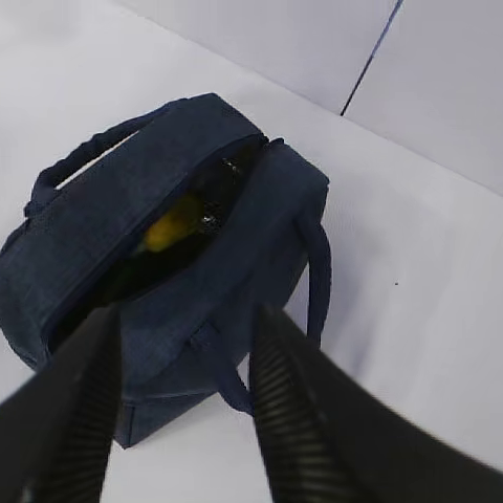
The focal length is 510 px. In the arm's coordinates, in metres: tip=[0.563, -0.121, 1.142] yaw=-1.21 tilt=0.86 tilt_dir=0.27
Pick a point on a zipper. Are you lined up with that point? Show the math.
Zipper: pixel (126, 246)
Where the gripper would land if it went straight down: (139, 426)
Gap right in the picture ≈ -0.014 m
Gap up in the picture ≈ 0.096 m
Picture right, in the arm's axes = (cos(yaw), sin(yaw)) = (cos(-1.21), sin(-1.21)) = (0.353, -0.936)
Picture up, in the arm's axes = (-sin(yaw), cos(yaw)) = (0.936, 0.353)
Move = gap right × picture right + gap up × picture up = -0.014 × (0.353, -0.936) + 0.096 × (0.936, 0.353) = (0.085, 0.047) m
New position = tip + move = (0.563, -0.121) + (0.085, 0.047) = (0.648, -0.074) m
Length of the move = √(0.085² + 0.047²) = 0.097 m
Lined up (within 0.02 m)? 0.097 ≥ 0.02, so no
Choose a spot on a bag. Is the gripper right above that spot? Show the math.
Bag: pixel (74, 259)
Where the gripper would land if it went straight down: (139, 426)
Gap right in the picture ≈ -0.044 m
Gap up in the picture ≈ 0.086 m
Picture right, in the arm's axes = (cos(yaw), sin(yaw)) = (cos(-1.21), sin(-1.21)) = (0.353, -0.936)
Picture up, in the arm's axes = (-sin(yaw), cos(yaw)) = (0.936, 0.353)
Move = gap right × picture right + gap up × picture up = -0.044 × (0.353, -0.936) + 0.086 × (0.936, 0.353) = (0.065, 0.072) m
New position = tip + move = (0.563, -0.121) + (0.065, 0.072) = (0.628, -0.049) m
Length of the move = √(0.065² + 0.072²) = 0.097 m
Lined up (within 0.02 m)? 0.097 ≥ 0.02, so no
